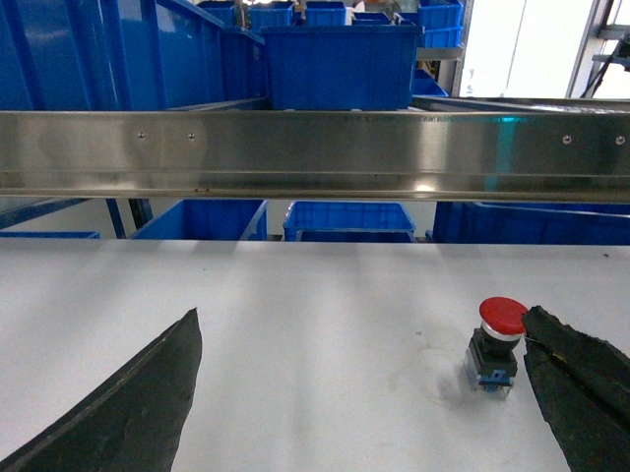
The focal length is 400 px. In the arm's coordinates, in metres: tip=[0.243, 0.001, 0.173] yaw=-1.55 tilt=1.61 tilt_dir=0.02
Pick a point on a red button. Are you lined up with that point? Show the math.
Red button: pixel (501, 344)
Going straight down, the gripper lands: below the image
Offset right in the image ≈ 0.121 m
Offset up in the image ≈ 0.148 m
Image right, in the arm's axes = (cos(yaw), sin(yaw)) = (cos(-1.55), sin(-1.55)) = (0.021, -1.000)
Image up, in the arm's axes = (-sin(yaw), cos(yaw)) = (1.000, 0.021)
Move = offset right × image right + offset up × image up = 0.121 × (0.021, -1.000) + 0.148 × (1.000, 0.021) = (0.151, -0.118) m
Goal = tip + move = (0.243, 0.001) + (0.151, -0.118) = (0.394, -0.117) m
Length of the move = √(0.151² + (-0.118)²) = 0.192 m
Lined up (within 0.02 m)? 0.192 ≥ 0.02, so no
